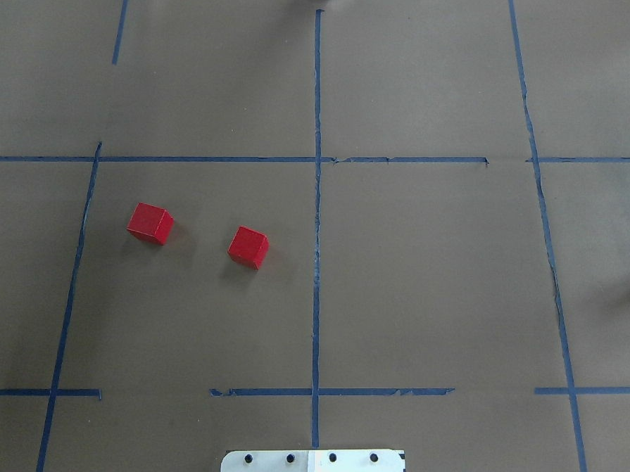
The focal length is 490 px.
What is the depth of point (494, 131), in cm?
92.5
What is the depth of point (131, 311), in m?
0.796
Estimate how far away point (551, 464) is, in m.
0.723
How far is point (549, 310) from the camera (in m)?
0.800
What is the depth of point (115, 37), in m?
0.986
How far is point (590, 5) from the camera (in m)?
1.030
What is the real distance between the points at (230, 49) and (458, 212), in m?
0.549
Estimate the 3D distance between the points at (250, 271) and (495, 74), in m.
0.609
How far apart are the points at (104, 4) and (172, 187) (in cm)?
45.5
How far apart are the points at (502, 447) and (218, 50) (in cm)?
86.4
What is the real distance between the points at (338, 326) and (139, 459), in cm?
34.9
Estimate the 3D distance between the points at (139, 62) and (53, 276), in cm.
43.8
